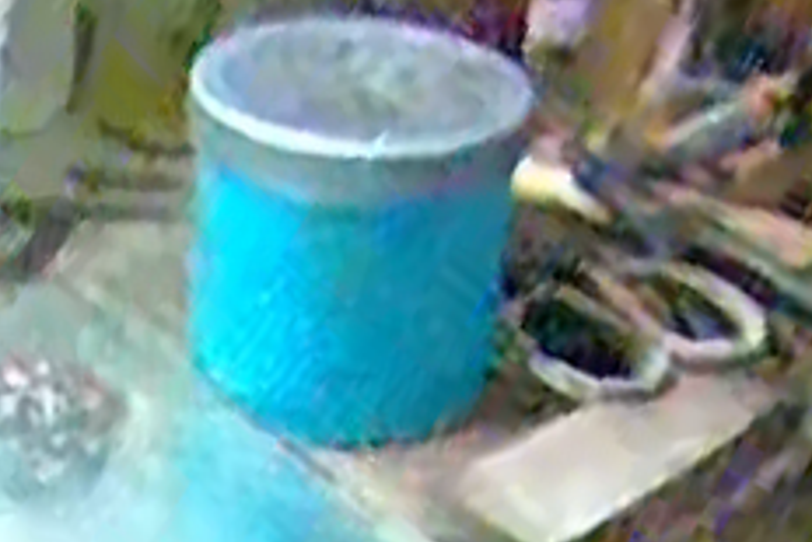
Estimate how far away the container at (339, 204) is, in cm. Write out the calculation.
Opposite edges: (361, 14), (361, 448)
Real span ~ 16.2 cm
Apparent span = 448 - 14 = 434 px
Focal length ~ 2150 px
Distance from the camera = focal length * real span / apparent span = 2150 * 16.2 / 434 = 80.3 cm
